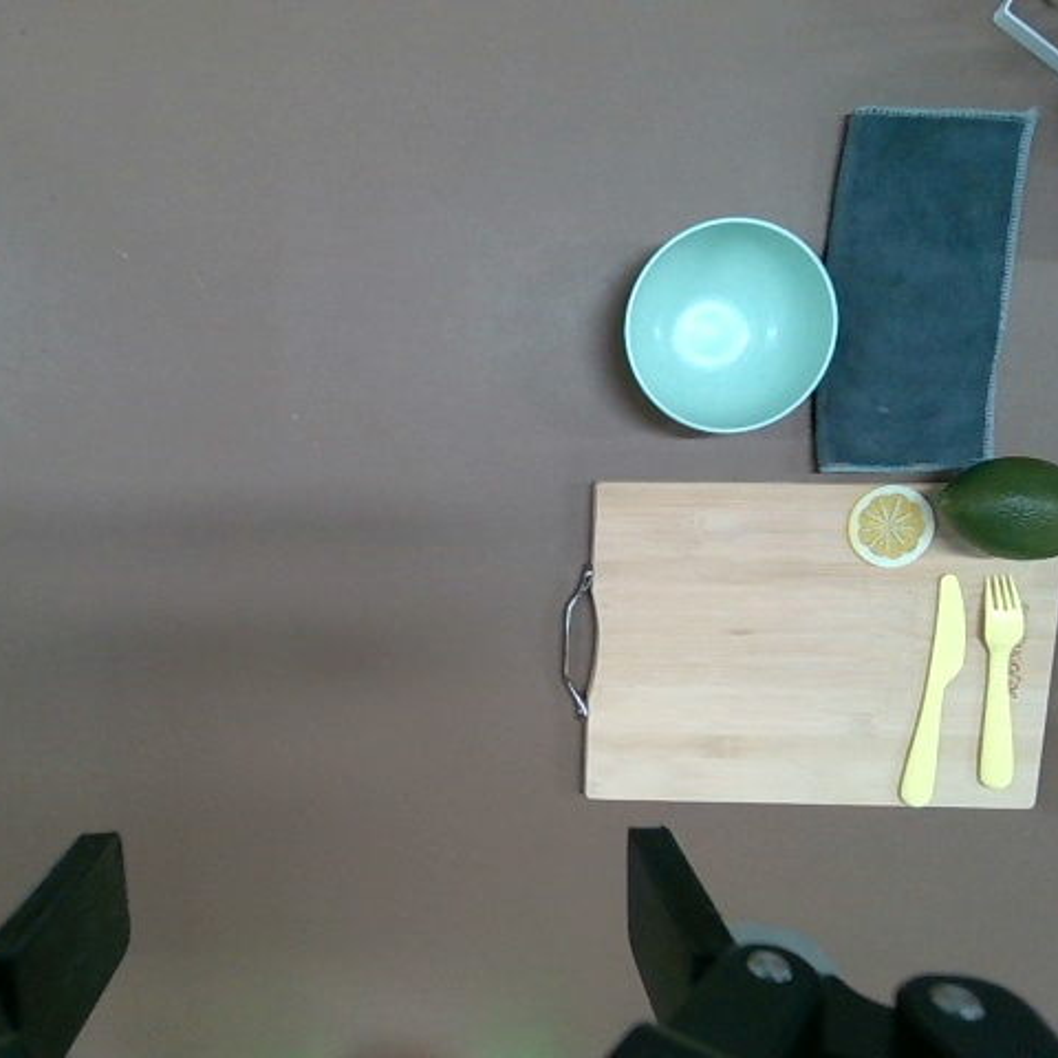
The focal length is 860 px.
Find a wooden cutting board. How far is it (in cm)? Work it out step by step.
Position in the image: (761, 666)
Edges: (599, 636), (1053, 648)
Span in the image = sqrt((1053 - 599)**2 + (648 - 636)**2) = 454 px
Actual span ~ 32.4 cm
Distance = focal length * actual span / span in the image = 860 * 32.4 / 454 = 61.4 cm
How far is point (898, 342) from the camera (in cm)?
58.1
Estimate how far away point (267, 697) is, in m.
0.642
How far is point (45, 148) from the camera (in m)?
0.587
